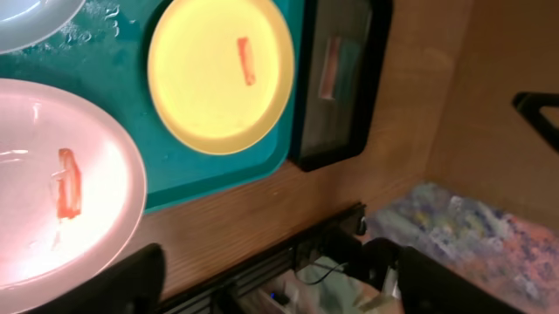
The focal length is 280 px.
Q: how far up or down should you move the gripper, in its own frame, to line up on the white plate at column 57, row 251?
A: The up/down move of the end effector in its own frame that lines it up with the white plate at column 57, row 251 is 0.12 m down.
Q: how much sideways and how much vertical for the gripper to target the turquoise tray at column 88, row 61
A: 0.16 m to the left and 0.04 m up in the end effector's frame.
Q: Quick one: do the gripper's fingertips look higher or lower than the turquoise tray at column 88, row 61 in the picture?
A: The gripper's fingertips are lower in the picture.
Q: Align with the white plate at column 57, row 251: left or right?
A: My answer: left.
